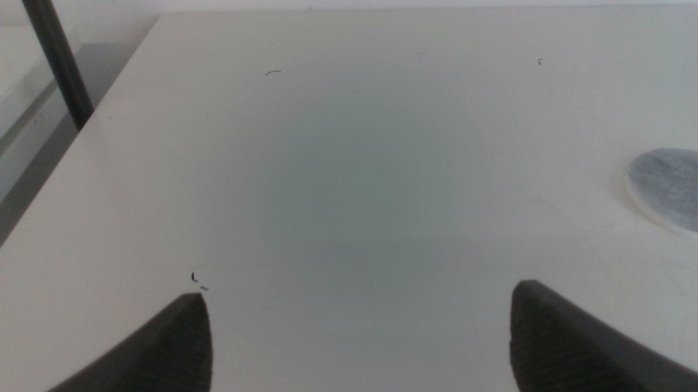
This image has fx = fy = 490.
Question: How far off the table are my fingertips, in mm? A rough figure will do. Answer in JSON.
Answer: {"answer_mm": 110}

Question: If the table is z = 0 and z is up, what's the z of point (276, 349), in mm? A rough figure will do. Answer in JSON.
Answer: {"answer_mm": 0}

